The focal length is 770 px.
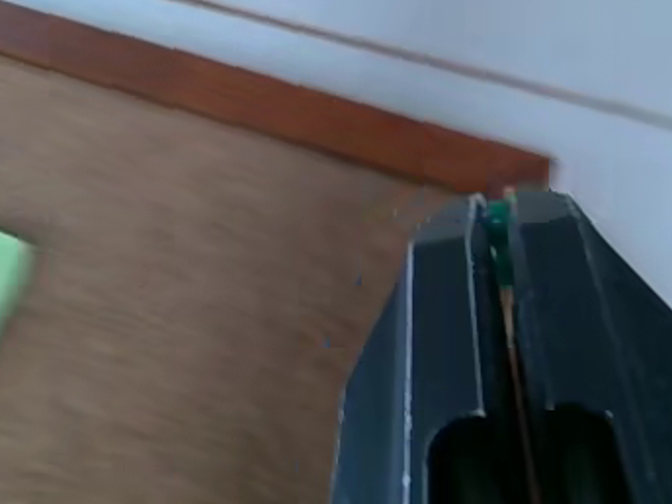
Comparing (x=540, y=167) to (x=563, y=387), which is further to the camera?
(x=540, y=167)

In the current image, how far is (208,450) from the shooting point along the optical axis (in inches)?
6.83

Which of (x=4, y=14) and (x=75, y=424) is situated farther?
(x=4, y=14)

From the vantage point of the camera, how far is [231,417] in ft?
0.579

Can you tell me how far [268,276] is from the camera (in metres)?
0.190

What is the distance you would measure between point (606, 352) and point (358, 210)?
133 mm

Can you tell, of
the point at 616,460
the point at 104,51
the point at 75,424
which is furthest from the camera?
the point at 104,51

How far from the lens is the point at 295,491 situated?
16.9cm

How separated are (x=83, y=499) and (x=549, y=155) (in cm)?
14.2

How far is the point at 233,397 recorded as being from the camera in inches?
7.02

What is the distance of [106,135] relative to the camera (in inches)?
8.19

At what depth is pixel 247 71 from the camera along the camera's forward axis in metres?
0.216

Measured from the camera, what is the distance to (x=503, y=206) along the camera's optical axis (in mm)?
94

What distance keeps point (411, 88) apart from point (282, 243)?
0.063m

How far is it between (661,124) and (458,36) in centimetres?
6.6

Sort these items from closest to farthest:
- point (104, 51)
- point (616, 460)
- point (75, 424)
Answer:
1. point (616, 460)
2. point (75, 424)
3. point (104, 51)

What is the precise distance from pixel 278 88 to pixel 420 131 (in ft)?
0.135

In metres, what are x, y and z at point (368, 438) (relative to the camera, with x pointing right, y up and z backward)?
(0.003, -0.016, -0.067)

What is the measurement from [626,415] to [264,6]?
19.9 cm

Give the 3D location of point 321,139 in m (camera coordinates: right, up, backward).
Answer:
(-0.004, 0.030, -0.205)

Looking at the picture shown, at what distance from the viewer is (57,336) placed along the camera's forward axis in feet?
0.609

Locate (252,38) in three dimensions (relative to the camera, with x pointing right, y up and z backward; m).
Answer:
(-0.024, 0.064, -0.229)

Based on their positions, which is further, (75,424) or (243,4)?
(243,4)
